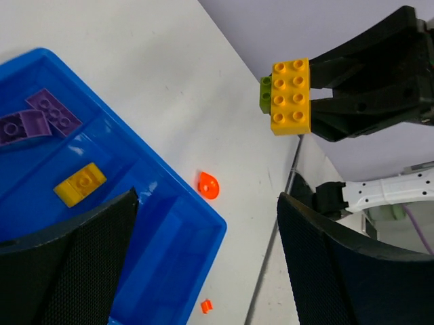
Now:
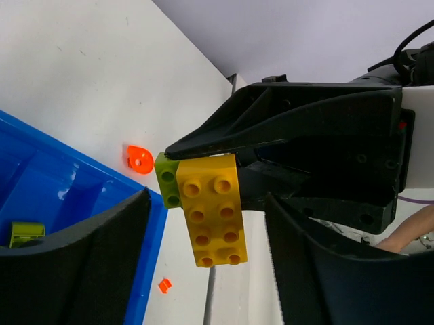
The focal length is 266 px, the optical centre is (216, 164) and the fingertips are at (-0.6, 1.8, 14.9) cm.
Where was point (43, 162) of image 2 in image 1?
[140, 169]
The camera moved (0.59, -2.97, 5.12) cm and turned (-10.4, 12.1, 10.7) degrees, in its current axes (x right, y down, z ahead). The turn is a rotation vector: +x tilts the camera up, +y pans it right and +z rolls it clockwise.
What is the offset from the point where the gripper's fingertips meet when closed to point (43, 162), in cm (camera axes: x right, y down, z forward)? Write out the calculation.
Same point in image 1: (140, 169)
Lens distortion: small
Without the rotation = (140, 169) rotated by (10.4, -12.1, -10.7) degrees = (71, 140)
Parallax in x = 71 - 43 = 28 px
Pixels from centre = 71 - 216 = -145 px
Depth = (focal length · move right - pixels from centre · move ahead) / parallax = (266 · 0.59 - (-145) · 5.12) / 28 = (156.94 - (-742.4)) / 28 = 899.34 / 28 = 32.1 cm
Right of the camera = (x - centre x) · depth / focal length = (43 - 216) · 32.1 / 266 = -20.9 cm
Down from the camera = (y - centre y) · depth / focal length = (162 - 164) · 32.1 / 266 = -0.2 cm
From the fingertips = (right, down, depth) - fingertips = (-20.9, -0.2, 32.1) - (-0.6, 1.8, 14.9) = (-20.3, -2.0, 17.2) cm
Is that point where the fingertips would close? no
